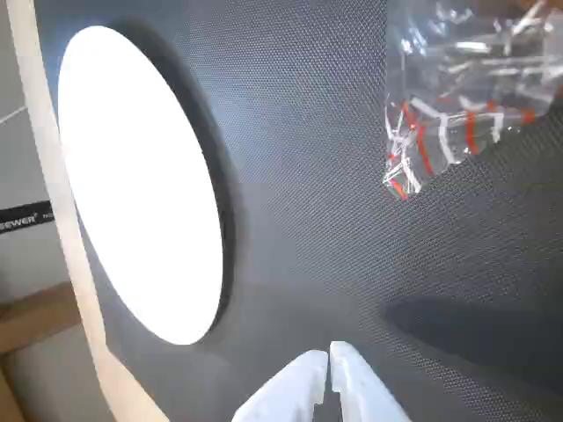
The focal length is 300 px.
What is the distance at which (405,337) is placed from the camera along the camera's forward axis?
4.36 inches

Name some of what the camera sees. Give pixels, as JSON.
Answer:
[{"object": "plate", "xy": [141, 185]}]

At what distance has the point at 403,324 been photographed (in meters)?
0.110

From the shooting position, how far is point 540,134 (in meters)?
0.070

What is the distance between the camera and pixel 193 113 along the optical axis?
0.143m

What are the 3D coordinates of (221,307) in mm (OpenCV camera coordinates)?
(-21, 44, 175)

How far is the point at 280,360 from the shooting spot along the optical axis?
0.158m

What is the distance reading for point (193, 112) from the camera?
144mm

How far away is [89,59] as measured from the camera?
0.589 ft

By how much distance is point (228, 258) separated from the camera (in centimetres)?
15.8
